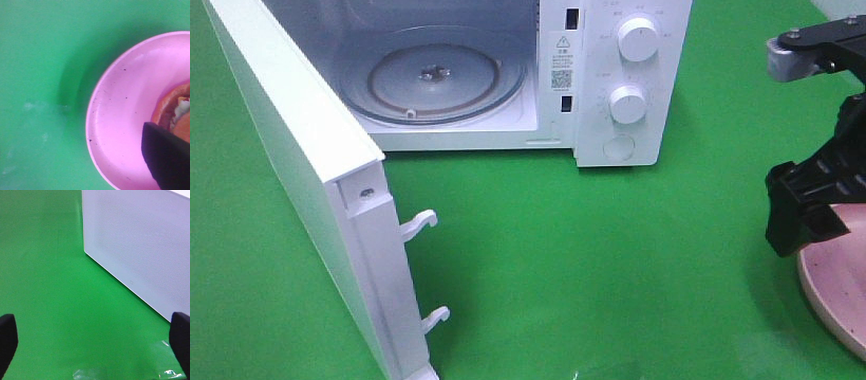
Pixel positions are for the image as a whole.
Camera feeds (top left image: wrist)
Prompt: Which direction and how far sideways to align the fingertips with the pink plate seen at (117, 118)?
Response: Roughly 6.6 cm right for the pink plate seen at (117, 118).

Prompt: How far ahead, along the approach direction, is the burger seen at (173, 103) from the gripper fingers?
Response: That'd be 11.2 cm.

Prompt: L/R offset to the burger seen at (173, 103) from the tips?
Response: It's 13.0 cm right.

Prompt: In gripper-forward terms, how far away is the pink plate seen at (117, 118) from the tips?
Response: Estimated 11.3 cm.

